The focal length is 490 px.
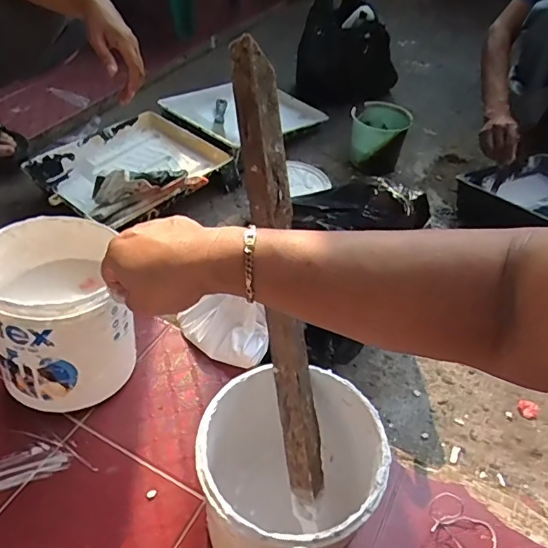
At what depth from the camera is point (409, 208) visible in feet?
2.271

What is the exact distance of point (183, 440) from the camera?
0.639m

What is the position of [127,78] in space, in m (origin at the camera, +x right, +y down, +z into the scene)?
(-0.232, -0.312, 0.790)

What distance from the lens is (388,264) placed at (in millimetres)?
326

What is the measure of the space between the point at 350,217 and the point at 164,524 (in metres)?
0.474

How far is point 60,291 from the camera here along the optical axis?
0.681m

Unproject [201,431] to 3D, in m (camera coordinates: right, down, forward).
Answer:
(-0.069, 0.150, 0.465)

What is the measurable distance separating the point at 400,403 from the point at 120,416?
0.403 m

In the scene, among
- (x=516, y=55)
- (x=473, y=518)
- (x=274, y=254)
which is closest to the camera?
(x=274, y=254)

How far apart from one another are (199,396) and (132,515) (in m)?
0.172

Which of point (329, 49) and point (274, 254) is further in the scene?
point (329, 49)

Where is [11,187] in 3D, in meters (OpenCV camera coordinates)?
(-0.547, -0.181, 1.031)

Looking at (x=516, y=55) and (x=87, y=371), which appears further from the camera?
(x=516, y=55)

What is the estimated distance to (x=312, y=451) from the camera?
20.24 inches

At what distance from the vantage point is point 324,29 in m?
1.181

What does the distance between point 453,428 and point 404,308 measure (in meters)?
0.466

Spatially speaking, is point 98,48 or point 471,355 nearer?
point 471,355

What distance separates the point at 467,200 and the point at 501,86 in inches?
14.69

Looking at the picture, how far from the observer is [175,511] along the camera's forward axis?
57.5 cm

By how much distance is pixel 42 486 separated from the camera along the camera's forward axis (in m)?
0.594

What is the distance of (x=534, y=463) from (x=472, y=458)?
8.9cm

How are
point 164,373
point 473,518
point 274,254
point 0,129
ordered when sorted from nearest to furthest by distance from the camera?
point 274,254
point 473,518
point 164,373
point 0,129

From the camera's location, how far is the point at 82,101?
1.235m
